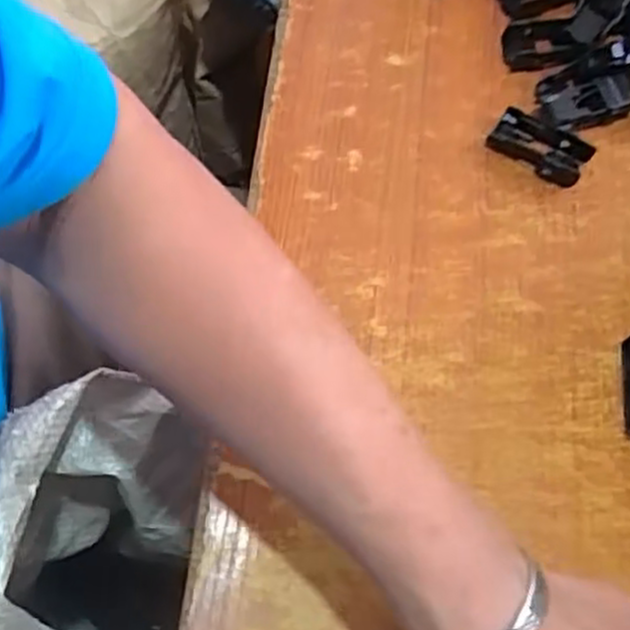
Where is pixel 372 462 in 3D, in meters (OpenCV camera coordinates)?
(0.020, 0.051, 0.261)

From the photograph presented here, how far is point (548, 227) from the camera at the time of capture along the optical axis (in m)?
0.430

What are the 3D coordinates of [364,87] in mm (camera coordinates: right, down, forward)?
(28, -131, 454)

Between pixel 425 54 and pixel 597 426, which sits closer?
pixel 597 426

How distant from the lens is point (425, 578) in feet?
0.823

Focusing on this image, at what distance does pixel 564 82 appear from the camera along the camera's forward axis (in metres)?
0.460

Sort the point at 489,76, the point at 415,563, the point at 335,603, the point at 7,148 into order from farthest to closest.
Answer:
the point at 489,76 > the point at 335,603 > the point at 415,563 > the point at 7,148

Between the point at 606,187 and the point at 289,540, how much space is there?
0.265 m

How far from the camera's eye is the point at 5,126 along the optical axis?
0.736ft

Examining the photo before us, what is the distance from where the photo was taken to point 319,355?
0.880 feet

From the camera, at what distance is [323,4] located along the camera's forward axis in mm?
471

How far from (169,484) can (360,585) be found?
140mm

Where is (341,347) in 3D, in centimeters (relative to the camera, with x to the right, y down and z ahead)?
(0.9, 1.2, 27.6)

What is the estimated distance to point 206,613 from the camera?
32.6cm

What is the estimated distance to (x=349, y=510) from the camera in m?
0.258

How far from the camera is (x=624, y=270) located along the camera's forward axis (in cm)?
42.5

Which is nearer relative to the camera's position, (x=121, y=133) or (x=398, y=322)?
(x=121, y=133)

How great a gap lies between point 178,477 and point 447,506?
0.209m

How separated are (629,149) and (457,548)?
0.967 feet

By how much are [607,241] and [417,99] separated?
133 millimetres

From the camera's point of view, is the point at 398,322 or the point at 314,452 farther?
the point at 398,322

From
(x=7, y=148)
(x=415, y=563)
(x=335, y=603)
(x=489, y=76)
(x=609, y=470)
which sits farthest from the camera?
(x=489, y=76)

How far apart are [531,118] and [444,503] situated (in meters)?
0.268
